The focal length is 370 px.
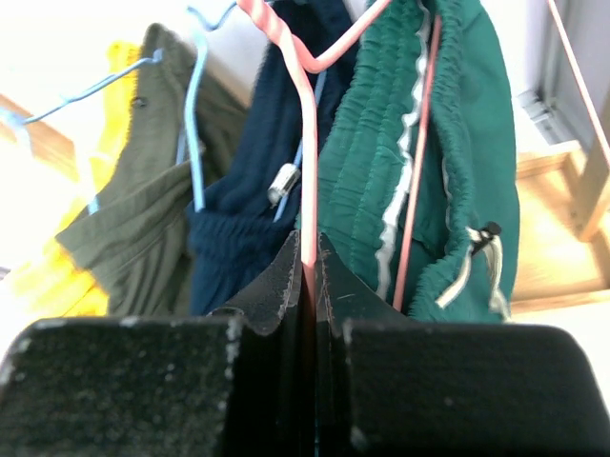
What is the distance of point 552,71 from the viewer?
1.939 ft

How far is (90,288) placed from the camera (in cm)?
29.0

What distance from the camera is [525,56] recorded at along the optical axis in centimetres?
58.3

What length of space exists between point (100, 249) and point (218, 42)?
345 millimetres

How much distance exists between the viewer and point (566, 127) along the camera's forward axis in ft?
2.04

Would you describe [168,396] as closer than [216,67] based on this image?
Yes

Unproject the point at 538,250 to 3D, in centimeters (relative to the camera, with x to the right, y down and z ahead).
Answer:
(35.2, 4.1, 56.5)

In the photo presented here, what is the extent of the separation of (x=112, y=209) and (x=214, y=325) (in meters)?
0.27

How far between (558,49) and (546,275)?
34.2 centimetres

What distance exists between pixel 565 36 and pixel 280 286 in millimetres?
626

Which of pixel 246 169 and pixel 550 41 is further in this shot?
pixel 550 41

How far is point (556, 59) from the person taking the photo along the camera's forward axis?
22.48 inches

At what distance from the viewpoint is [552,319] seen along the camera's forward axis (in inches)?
19.85

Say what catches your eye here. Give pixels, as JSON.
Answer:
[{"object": "pink hanger", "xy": [307, 182]}, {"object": "blue hanger", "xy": [192, 125]}, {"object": "teal waistband", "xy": [457, 143]}]

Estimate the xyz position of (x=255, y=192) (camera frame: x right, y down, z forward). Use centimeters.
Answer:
(-4.2, -2.5, 28.3)

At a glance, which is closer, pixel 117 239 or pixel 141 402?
pixel 141 402

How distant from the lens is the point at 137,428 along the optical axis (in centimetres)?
3.6

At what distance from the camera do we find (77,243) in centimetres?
25.6
